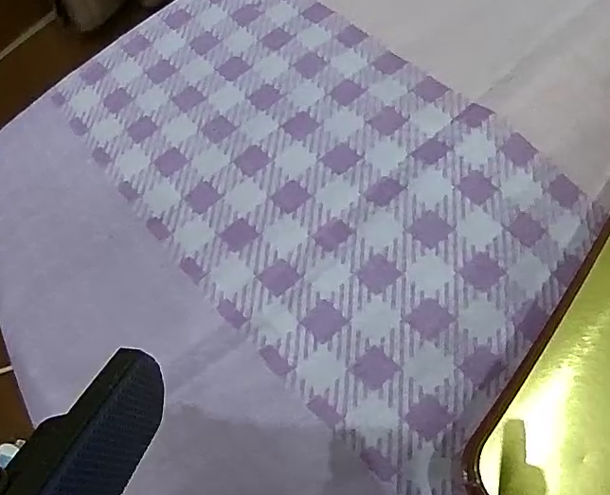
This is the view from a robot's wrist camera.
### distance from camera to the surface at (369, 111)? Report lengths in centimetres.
24.8 cm

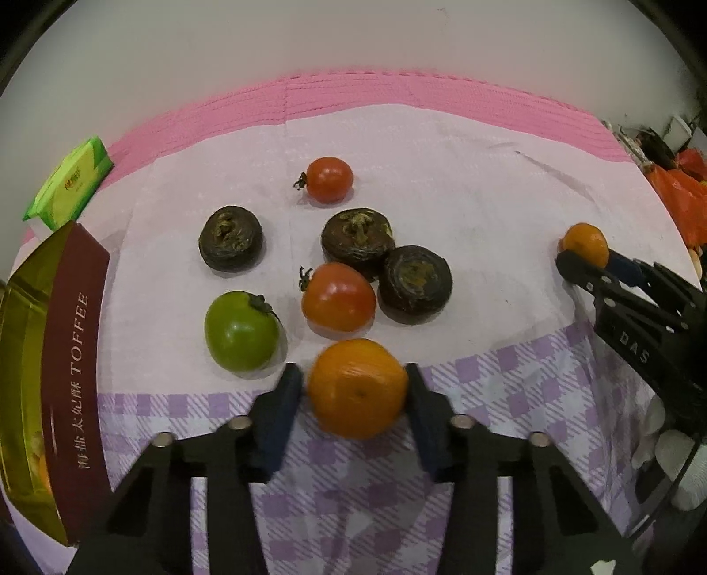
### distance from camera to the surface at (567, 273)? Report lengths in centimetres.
14.0 cm

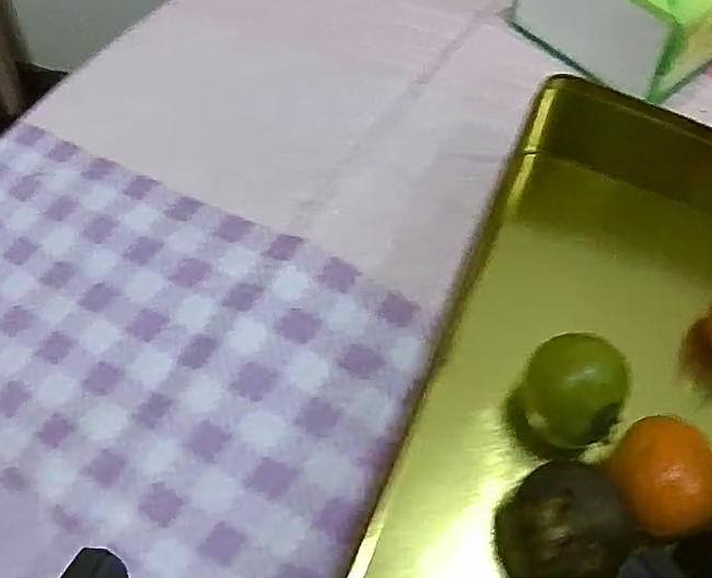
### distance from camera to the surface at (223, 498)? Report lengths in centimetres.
20.5 cm

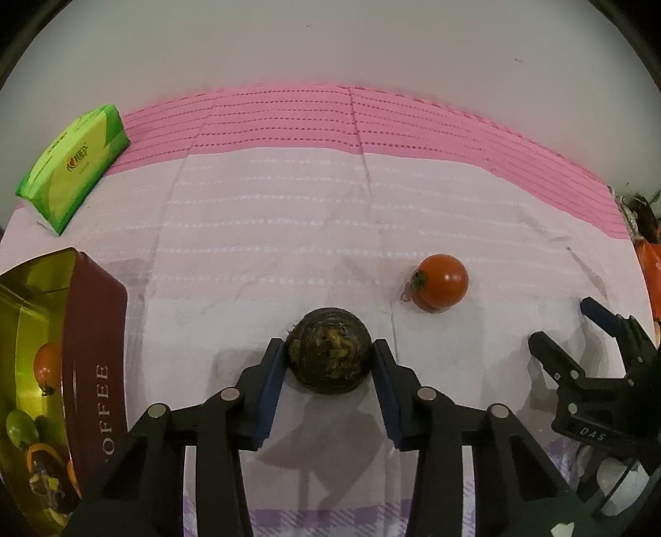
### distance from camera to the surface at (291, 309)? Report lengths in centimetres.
13.5 cm

